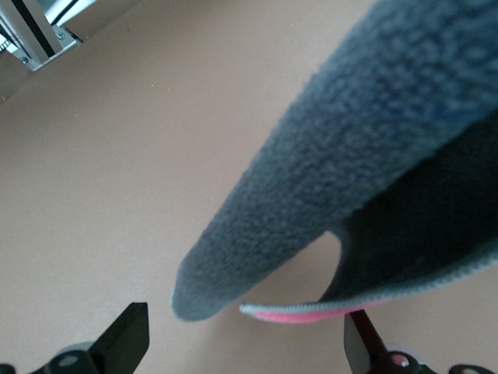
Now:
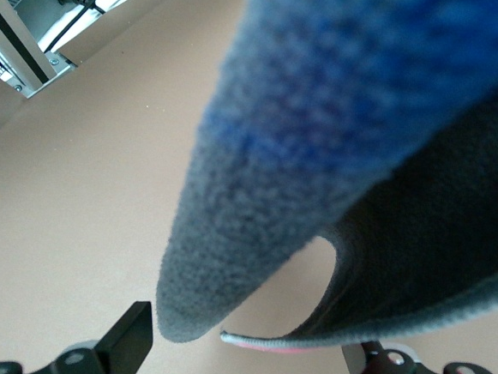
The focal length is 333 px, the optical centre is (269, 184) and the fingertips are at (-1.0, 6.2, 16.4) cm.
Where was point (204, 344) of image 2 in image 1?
[213, 322]
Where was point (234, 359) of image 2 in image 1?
[232, 340]
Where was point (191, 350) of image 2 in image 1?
[195, 330]
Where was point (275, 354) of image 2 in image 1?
[284, 326]
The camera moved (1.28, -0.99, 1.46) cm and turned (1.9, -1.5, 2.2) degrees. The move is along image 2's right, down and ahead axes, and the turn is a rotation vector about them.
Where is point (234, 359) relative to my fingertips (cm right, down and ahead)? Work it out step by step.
In image 1: (232, 340)
Lens distortion: small, but the parallax is too slight for a reliable depth
Depth ≈ 36.9 cm
Right of the camera ≈ -3.9 cm
Down from the camera ≈ 19.6 cm
Offset = (right, down, depth) − fingertips = (-3.9, 19.6, 36.9) − (-1.0, 6.2, 16.4) = (-2.9, 13.4, 20.5) cm
Would the fingertips close on that exact spot? no
